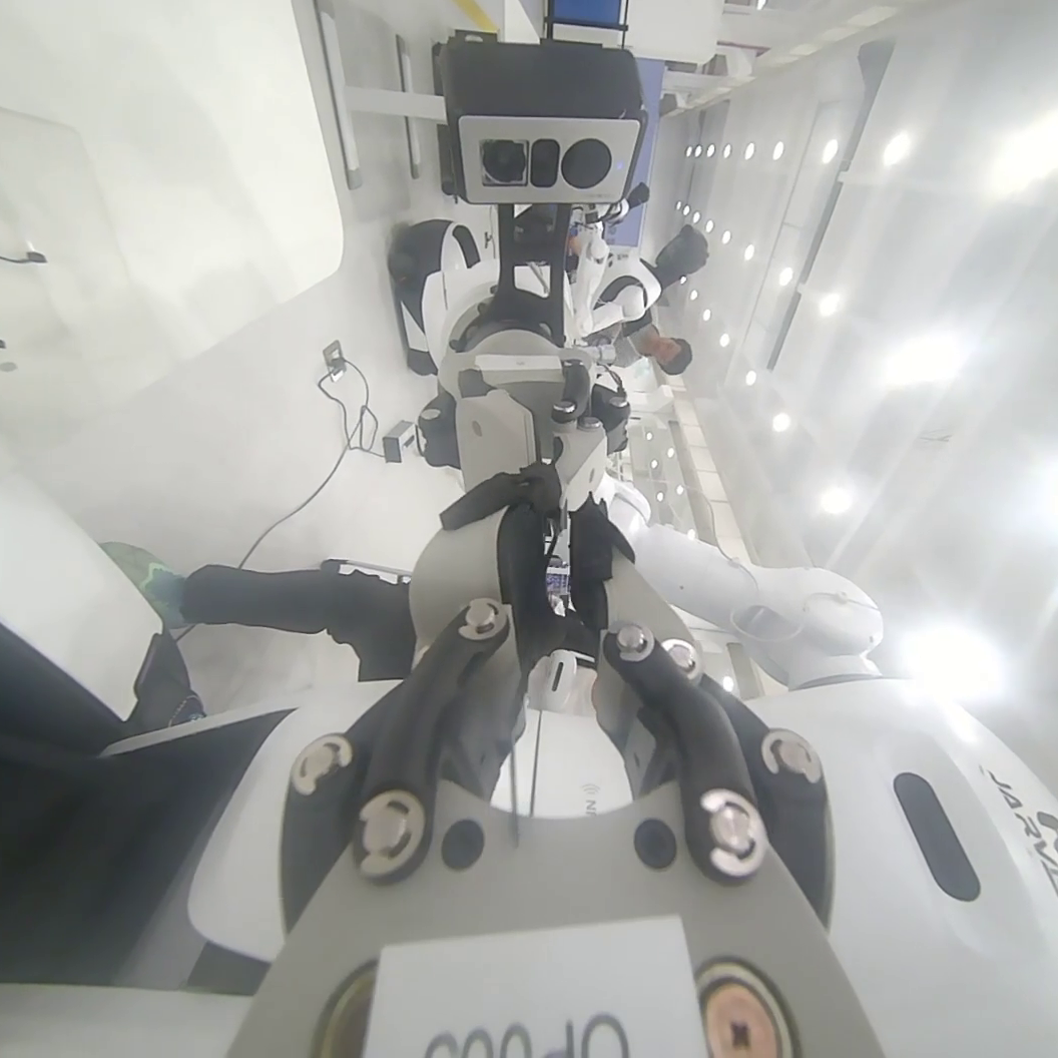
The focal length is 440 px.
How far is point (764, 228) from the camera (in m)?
5.637
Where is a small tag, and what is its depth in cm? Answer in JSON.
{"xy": [610, 990], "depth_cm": 4.5}
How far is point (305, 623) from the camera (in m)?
1.008
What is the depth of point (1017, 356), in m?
3.273
